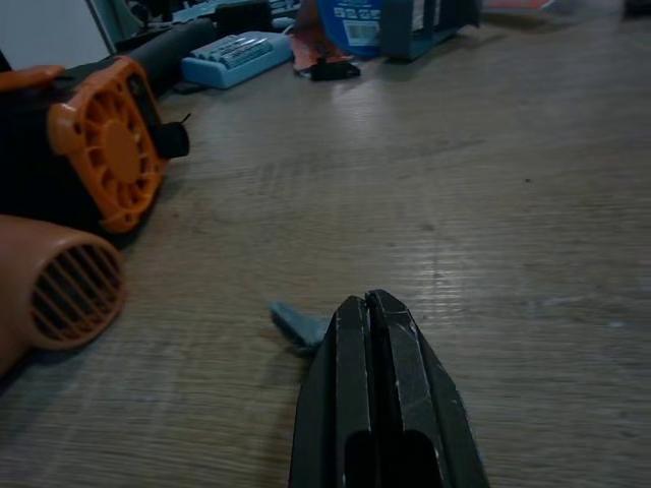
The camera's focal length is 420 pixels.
<question>If you measured straight from the surface at (570, 439) to the round grille at (97, 153) with a ruler, what would you get? Report lengths in inches. No need to be exact. Just the number.</question>
<answer>7</answer>
<question>The white printed label at (356, 25) and the round grille at (97, 153): which of them is farther from the lens?</question>
<answer>white printed label</answer>
<question>how far away is the surface at (79, 118) from the camera in this shot
Report lengths in inches. No need to be exact. Just the number.</question>
<answer>6</answer>
<question>Which of the surface at (293, 261) and the surface at (570, 439) is at the greater distance from the camera?</question>
<answer>surface at (293, 261)</answer>
<question>Need depth of the surface at (172, 432) from the camera. Report lengths in inches. No need to be exact. Just the number.</question>
<answer>5</answer>
<question>Could you check which is nearer to the camera, the surface at (422, 53) or the surface at (603, 398)?</question>
<answer>surface at (603, 398)</answer>
<question>What's the z-distance of the surface at (75, 302) from the camera? Report lengths in inches. No need to be exact. Just the number.</question>
<answer>5</answer>
